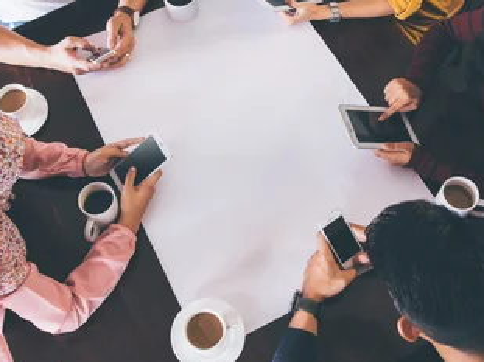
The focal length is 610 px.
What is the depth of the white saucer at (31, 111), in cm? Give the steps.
Endpoints: (34, 88), (31, 136)
Actual size ~ 12.3 cm
Size in pixels = sqrt((34 - 31)**2 + (136 - 88)**2) = 48 px
Depth = focal length * actual size / size in pixels = 610 * 12.3 / 48 = 156.3 cm
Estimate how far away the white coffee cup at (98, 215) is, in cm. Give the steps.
Endpoints: (93, 181), (92, 242)
Actual size ~ 14.3 cm
Size in pixels = sqrt((93 - 92)**2 + (242 - 181)**2) = 61 px
Depth = focal length * actual size / size in pixels = 610 * 14.3 / 61 = 143.0 cm
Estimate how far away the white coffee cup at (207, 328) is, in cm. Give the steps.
Endpoints: (185, 329), (224, 329)
Actual size ~ 8.3 cm
Size in pixels = 224 - 185 = 39 px
Depth = focal length * actual size / size in pixels = 610 * 8.3 / 39 = 129.8 cm
